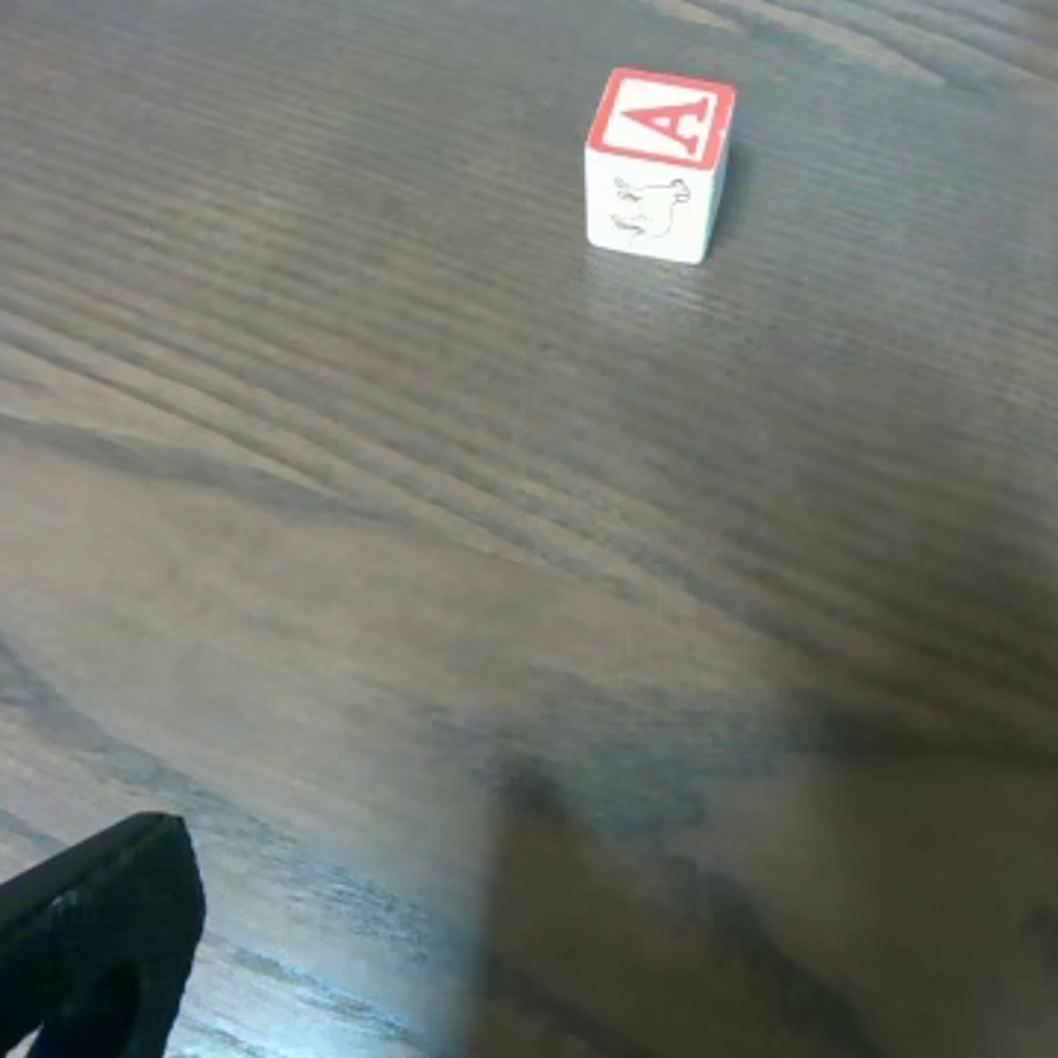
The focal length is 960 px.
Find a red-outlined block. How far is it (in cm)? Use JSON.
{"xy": [662, 121], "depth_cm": 22.0}
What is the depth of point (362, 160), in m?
0.254
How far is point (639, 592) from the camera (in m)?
0.200
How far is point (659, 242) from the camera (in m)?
0.235
